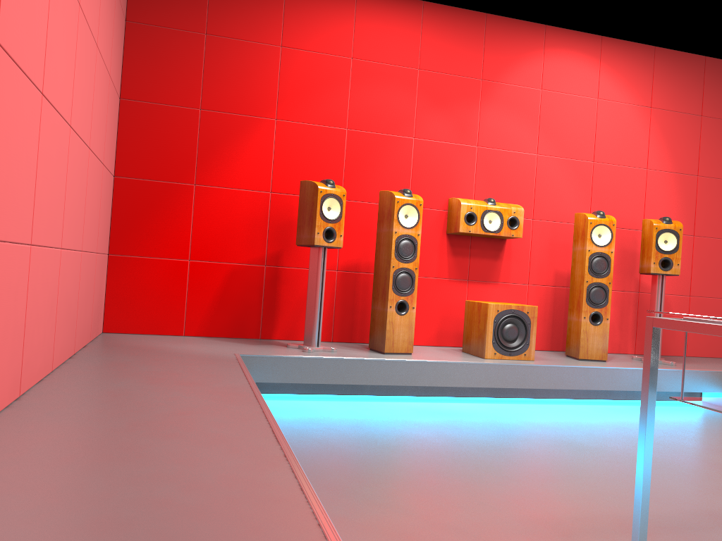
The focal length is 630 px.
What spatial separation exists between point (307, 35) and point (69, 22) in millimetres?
2168

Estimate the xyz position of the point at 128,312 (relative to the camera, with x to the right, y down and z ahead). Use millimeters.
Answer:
(-1492, 269, 4016)

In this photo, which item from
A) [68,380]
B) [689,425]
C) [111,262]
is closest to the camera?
[68,380]

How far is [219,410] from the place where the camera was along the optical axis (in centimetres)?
206

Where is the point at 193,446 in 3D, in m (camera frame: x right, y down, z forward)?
(-0.44, 0.46, 1.63)

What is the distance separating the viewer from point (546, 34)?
189 inches

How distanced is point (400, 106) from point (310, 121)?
669 mm

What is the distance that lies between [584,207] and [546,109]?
82 cm

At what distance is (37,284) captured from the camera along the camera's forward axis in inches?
85.5

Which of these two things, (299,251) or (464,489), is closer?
(464,489)

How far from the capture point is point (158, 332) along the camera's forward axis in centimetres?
407

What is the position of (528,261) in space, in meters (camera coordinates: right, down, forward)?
(1.28, -0.07, 4.77)

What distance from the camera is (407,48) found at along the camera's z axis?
4497mm

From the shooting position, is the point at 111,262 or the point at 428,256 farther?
the point at 428,256

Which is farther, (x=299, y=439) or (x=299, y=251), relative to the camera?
(x=299, y=251)

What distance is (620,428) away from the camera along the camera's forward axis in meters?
3.38

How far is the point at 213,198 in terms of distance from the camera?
4148 mm

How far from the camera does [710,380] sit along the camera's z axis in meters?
4.26

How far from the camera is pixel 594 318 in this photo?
4405 millimetres

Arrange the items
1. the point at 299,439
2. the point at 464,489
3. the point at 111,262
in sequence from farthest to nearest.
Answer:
1. the point at 111,262
2. the point at 299,439
3. the point at 464,489

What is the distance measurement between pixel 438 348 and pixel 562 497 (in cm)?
230

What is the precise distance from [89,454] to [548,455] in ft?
6.42

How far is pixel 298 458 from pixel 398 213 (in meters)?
1.89
